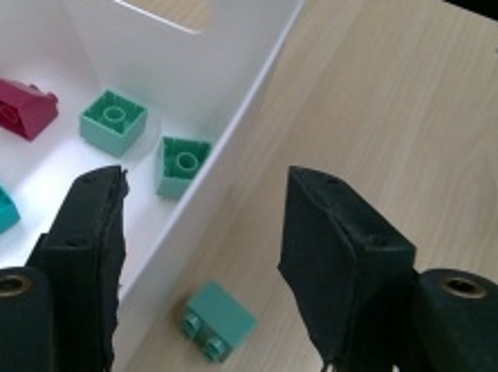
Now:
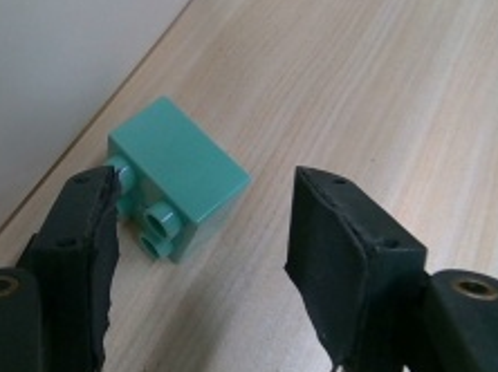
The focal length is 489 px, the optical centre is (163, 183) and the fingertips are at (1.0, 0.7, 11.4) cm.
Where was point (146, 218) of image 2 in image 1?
[206, 343]
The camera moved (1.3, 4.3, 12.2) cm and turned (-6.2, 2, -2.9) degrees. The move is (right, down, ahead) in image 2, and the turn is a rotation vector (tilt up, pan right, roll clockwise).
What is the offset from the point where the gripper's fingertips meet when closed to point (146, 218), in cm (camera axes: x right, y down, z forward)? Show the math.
Same point in image 1: (206, 343)
Lens distortion: small
With the camera's turn undone = (206, 343) rotated by (6.2, -2, 2.9) degrees = (181, 287)
Disparity in y = 287 - 218 = 69 px
Pixels from centre = 287 - 183 = 104 px
Depth = (focal length * move down - pixels from centre * move ahead) / disparity = (489 * 4.3 - 104 * 12.2) / 69 = (2102.7 - 1268.8) / 69 = 833.9 / 69 = 12.1 cm
Right of the camera = (x - centre x) * depth / focal length = (146 - 163) * 12.1 / 489 = -0.4 cm
Down from the camera = (y - centre y) * depth / focal length = (218 - 183) * 12.1 / 489 = 0.9 cm
From the fingertips = (right, down, depth) - fingertips = (-0.4, 0.9, 12.1) - (1.0, 0.7, 11.4) = (-1.4, 0.2, 0.7) cm
Would the fingertips close on that exact spot? maybe
